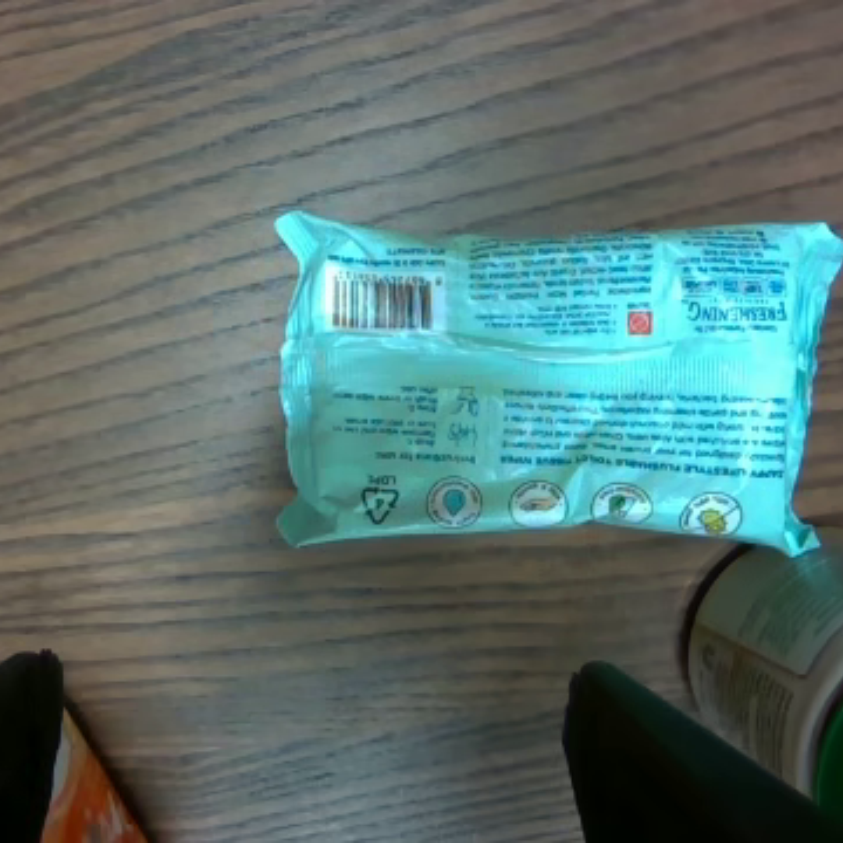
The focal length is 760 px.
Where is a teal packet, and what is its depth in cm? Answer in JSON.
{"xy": [542, 385], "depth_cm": 17.4}
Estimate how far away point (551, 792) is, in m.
0.208
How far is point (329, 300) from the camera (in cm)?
18.3
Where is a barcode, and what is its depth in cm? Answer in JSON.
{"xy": [380, 303], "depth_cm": 18.0}
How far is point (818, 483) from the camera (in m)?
0.194
